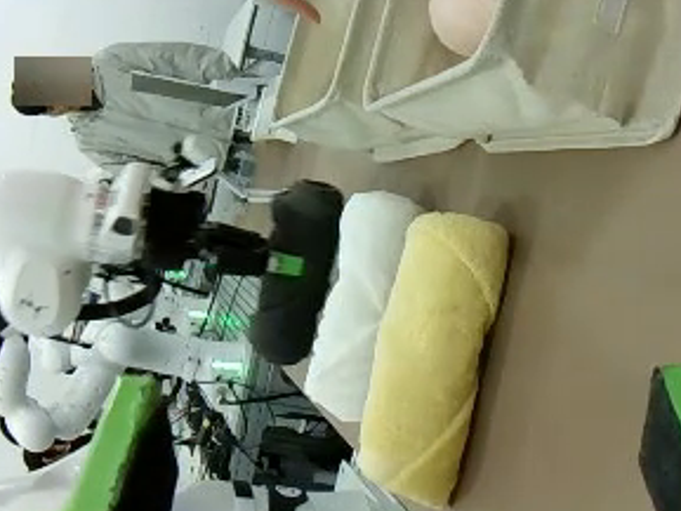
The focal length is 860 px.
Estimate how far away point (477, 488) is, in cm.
59.7
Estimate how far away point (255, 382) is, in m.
2.14
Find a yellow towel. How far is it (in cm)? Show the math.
Location: (444, 307)
Opposite edges: (397, 492), (463, 215)
Apparent size = √((463 - 397)² + (492 - 215)²) = 285 px
Real size ≈ 21.1 cm
Distance = focal length × real size / apparent size = 860 × 21.1 / 285 = 63.7 cm
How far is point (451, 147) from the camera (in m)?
0.81
